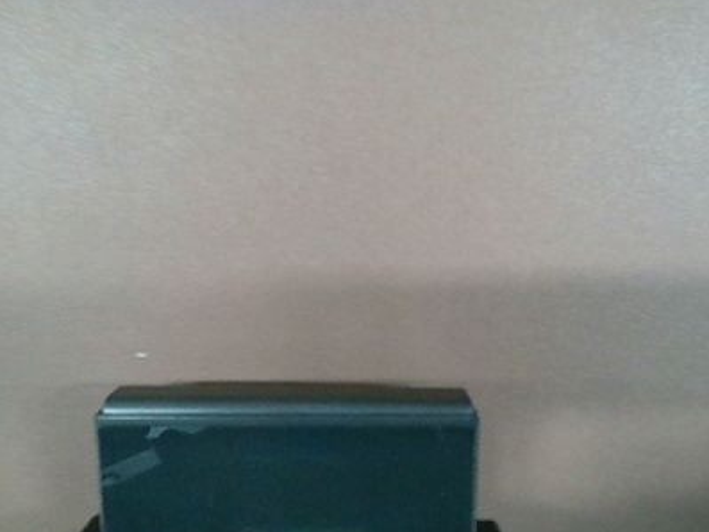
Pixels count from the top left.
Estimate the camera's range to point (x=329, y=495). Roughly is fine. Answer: 130 millimetres
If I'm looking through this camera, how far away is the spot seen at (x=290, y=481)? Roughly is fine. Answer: 129 millimetres
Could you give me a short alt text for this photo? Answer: Dark teal, scuffed object against a plain beige-pink surface
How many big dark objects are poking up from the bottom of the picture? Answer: There is one big dark object at the bottom.
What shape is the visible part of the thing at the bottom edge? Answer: Roughly rectangular, with a beveled top
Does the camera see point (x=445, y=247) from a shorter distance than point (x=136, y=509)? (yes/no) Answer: No
